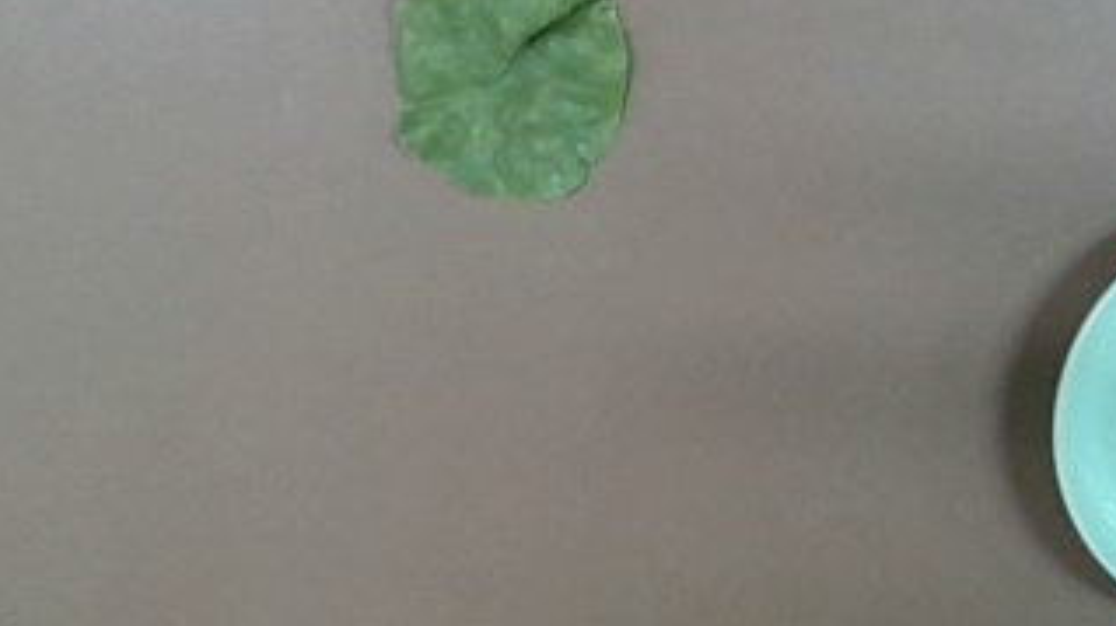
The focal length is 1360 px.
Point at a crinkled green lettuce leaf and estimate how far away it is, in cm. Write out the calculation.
Pixel: (512, 54)
Endpoints: (397, 26), (620, 26)
Size in the image = 620 - 397 = 223 px
True size ≈ 9.9 cm
Distance from the camera = focal length * true size / size in the image = 1360 * 9.9 / 223 = 60.4 cm
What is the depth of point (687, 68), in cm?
60.2
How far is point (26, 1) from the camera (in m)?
0.607
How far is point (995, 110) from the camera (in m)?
0.601
